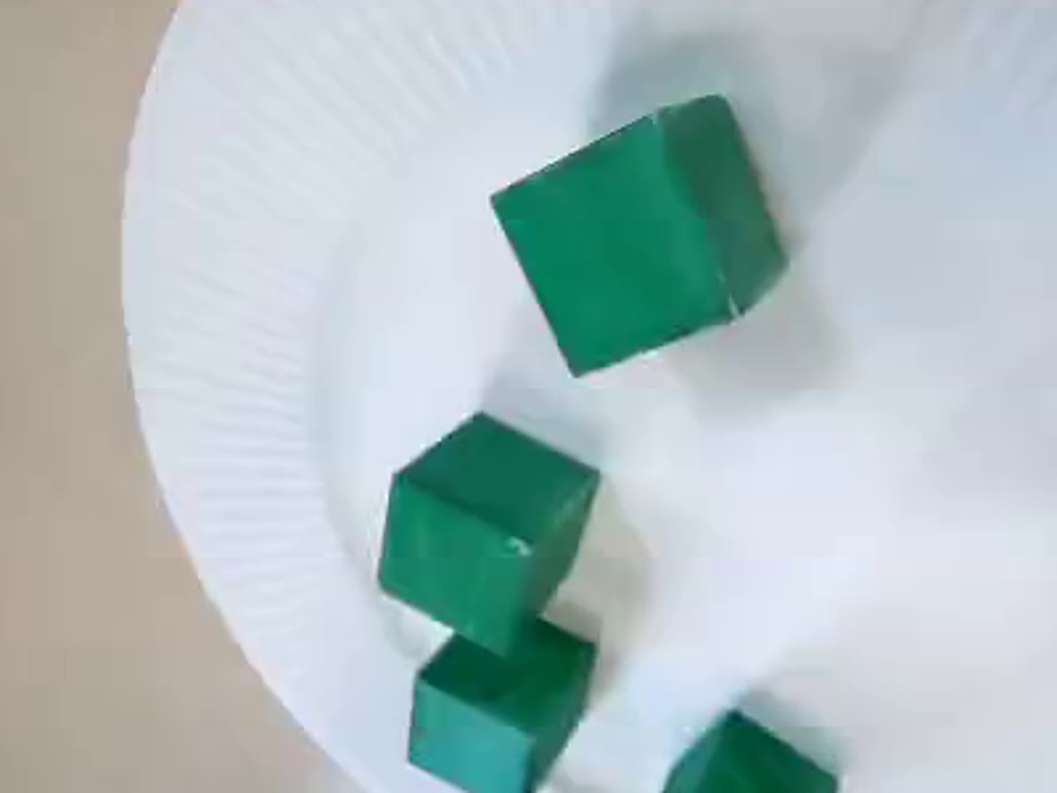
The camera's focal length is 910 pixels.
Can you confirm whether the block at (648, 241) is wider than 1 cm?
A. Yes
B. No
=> A.
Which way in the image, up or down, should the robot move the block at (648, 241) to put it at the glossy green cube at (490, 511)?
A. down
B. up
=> A.
